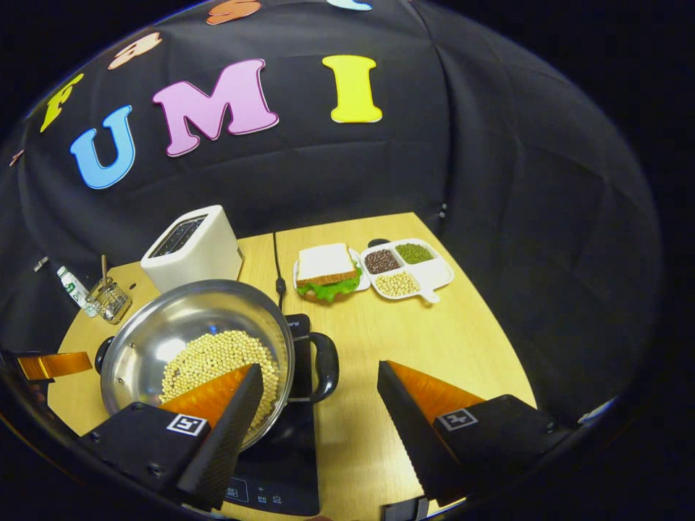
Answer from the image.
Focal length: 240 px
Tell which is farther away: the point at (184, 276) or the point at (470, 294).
point at (470, 294)
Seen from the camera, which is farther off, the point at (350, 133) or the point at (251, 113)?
point at (350, 133)
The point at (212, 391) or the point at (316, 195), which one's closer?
point at (212, 391)
